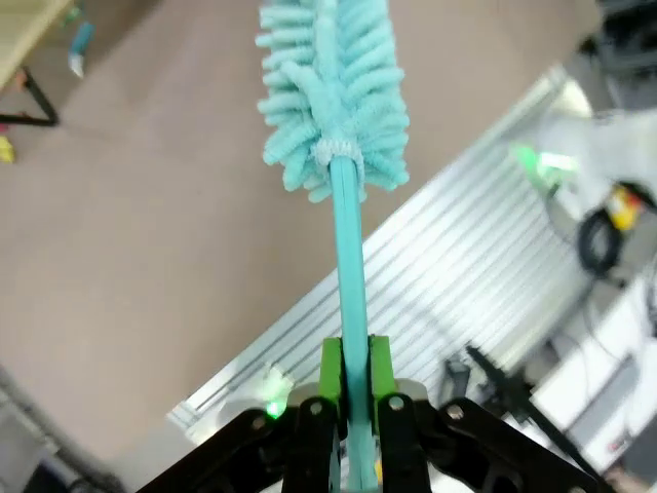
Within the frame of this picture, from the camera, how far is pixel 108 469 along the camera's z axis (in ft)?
4.74

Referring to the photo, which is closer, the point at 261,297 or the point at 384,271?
the point at 261,297

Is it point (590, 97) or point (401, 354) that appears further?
point (590, 97)

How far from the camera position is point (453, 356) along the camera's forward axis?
0.71 m

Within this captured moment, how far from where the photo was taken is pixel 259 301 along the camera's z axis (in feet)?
1.56

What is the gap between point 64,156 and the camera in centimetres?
38.6

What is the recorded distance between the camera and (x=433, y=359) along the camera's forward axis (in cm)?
70.7

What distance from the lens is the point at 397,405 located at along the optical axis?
0.337ft

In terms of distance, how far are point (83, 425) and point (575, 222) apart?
1038 millimetres

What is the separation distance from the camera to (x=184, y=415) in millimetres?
650

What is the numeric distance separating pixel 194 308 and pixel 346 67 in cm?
40.8

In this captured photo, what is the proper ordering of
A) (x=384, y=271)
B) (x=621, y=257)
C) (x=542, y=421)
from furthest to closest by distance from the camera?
(x=621, y=257)
(x=384, y=271)
(x=542, y=421)

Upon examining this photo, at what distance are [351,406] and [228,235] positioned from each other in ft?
1.17

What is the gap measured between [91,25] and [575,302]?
1.06 m

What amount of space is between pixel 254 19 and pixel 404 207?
38.8 cm

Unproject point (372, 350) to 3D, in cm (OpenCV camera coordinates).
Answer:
(1.5, 3.7, 13.6)

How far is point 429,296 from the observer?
67.5 cm

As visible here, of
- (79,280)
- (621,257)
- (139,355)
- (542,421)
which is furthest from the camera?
(621,257)

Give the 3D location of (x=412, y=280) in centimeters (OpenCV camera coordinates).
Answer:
(14.5, 5.1, 66.2)

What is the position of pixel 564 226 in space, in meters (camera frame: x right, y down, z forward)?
(0.503, -0.056, 0.698)

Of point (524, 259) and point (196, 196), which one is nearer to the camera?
point (196, 196)

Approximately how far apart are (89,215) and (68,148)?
3.72 inches

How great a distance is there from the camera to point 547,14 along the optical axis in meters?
0.44
